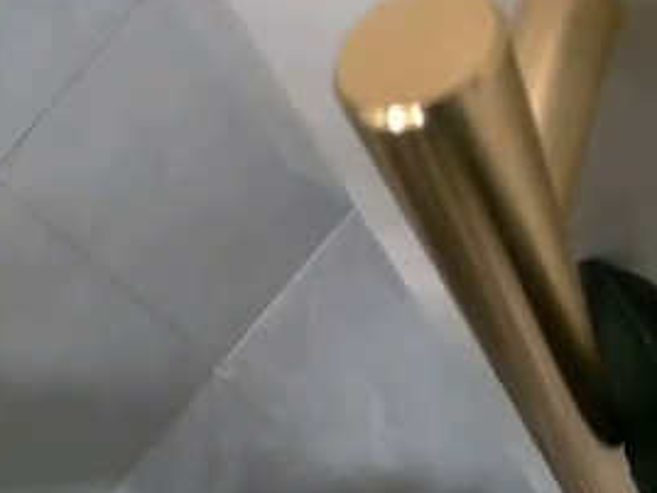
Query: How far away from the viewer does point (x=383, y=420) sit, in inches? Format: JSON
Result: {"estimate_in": 32.2}
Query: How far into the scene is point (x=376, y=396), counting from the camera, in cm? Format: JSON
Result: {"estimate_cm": 83.0}
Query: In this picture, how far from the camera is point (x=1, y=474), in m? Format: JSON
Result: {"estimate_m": 0.833}
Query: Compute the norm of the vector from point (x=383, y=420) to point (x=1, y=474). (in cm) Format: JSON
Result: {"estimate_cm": 42.4}
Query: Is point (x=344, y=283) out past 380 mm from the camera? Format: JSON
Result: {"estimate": true}
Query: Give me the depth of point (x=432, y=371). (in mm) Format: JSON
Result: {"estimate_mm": 809}
